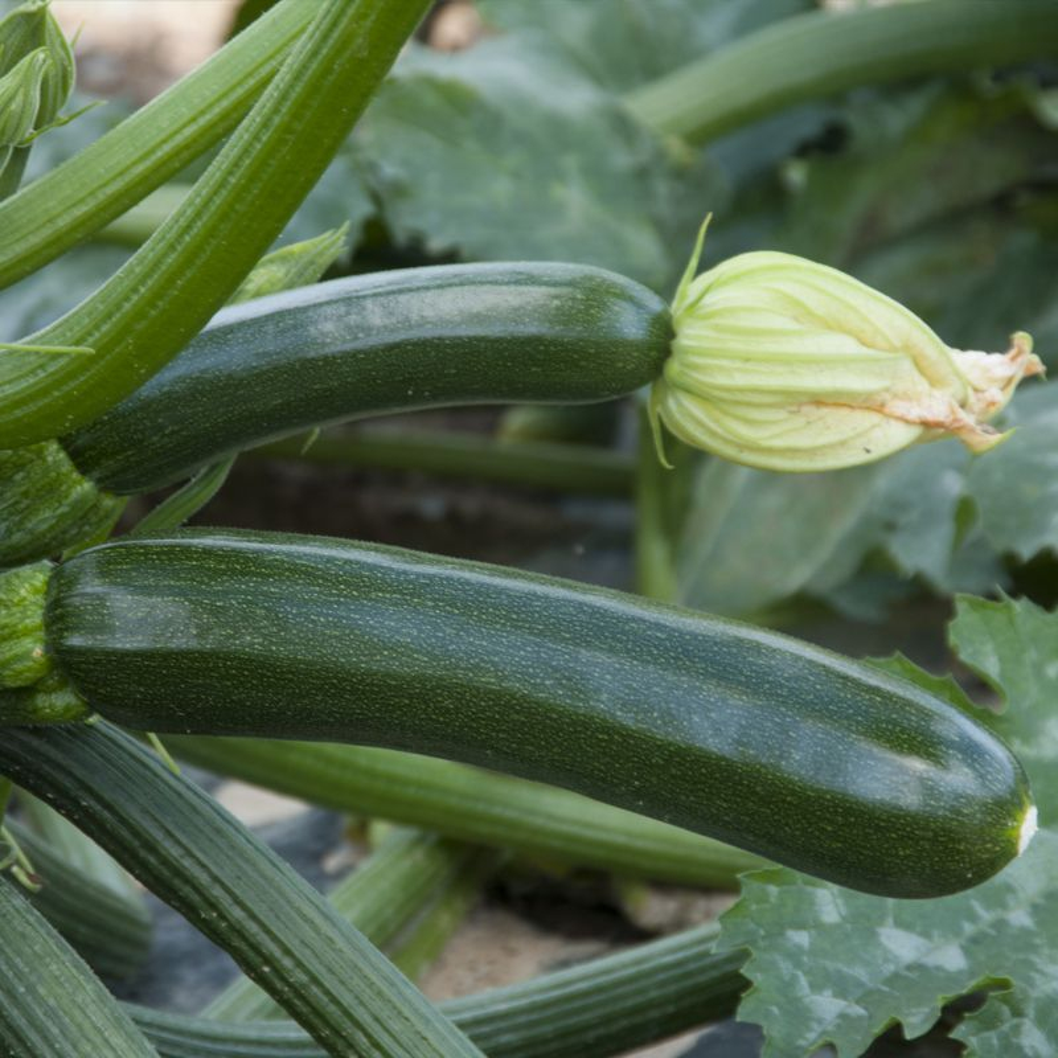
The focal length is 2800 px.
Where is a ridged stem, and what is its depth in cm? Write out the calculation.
Location: (472, 804)
Opposite edges: (165, 741), (763, 862)
Size in pixels = √((763 − 165)² + (862 − 741)²) = 610 px
Real size ≈ 15.9 cm
Distance from the camera = focal length × real size / size in pixels = 2800 × 15.9 / 610 = 73.0 cm
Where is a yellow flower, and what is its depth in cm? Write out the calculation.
Location: (817, 369)
Opposite edges: (672, 348), (1040, 372)
Size in pixels = √((1040 − 672)² + (372 − 348)²) = 369 px
Real size ≈ 7.3 cm
Distance from the camera = focal length × real size / size in pixels = 2800 × 7.3 / 369 = 55.4 cm
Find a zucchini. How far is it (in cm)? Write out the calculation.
Location: (544, 697)
Opposite edges: (52, 586), (1028, 808)
Size in pixels = √((1028 − 52)² + (808 − 586)²) = 1001 px
Real size ≈ 18.8 cm
Distance from the camera = focal length × real size / size in pixels = 2800 × 18.8 / 1001 = 52.6 cm
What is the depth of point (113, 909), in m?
0.702
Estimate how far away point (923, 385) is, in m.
0.549
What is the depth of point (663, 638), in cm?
52.8
